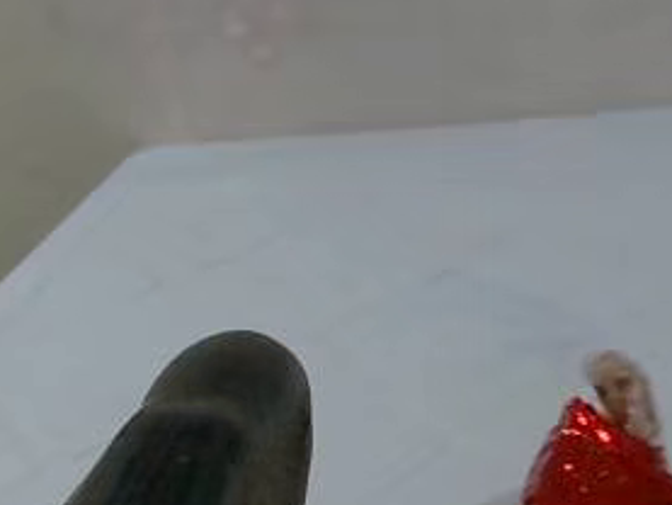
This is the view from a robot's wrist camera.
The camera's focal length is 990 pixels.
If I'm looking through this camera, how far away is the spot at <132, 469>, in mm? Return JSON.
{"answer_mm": 73}

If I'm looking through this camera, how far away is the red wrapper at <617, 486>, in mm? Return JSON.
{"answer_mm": 240}

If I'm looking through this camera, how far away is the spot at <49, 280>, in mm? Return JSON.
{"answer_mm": 536}

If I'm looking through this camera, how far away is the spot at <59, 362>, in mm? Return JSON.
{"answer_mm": 431}

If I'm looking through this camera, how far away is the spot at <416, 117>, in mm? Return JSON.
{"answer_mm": 845}

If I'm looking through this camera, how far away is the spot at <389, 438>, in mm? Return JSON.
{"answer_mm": 338}

